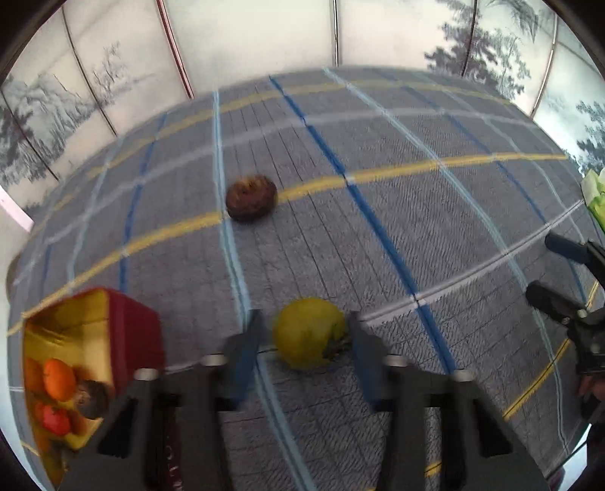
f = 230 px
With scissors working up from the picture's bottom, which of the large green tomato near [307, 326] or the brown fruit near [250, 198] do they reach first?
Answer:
the large green tomato
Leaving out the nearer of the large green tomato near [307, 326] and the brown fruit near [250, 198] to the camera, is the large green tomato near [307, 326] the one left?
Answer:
no
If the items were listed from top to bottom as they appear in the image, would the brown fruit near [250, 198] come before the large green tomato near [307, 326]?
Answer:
yes
